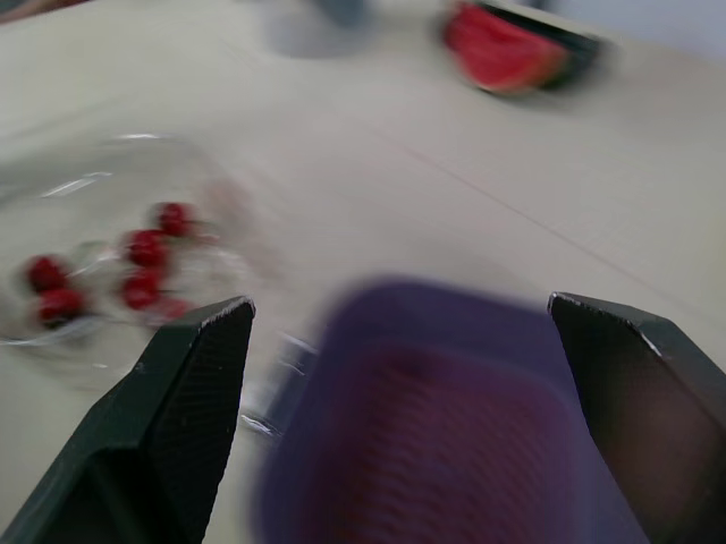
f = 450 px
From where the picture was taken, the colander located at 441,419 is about 24.6 centimetres away.
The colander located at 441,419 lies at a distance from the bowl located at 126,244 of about 26.6 centimetres.
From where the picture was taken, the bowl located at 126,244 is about 34.1 centimetres away.
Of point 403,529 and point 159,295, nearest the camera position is point 403,529.
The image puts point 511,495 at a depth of 21.7 centimetres.
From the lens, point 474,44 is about 48.4 centimetres away.
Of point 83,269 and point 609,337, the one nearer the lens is point 609,337.
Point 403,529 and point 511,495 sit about 5.6 centimetres from each other.
